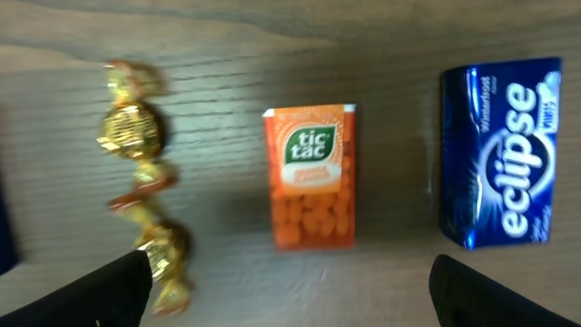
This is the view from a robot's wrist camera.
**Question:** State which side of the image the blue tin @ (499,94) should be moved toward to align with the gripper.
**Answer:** left

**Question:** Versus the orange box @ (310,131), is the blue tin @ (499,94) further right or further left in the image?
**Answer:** right

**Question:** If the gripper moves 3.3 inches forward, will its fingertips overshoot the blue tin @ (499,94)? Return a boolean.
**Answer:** true

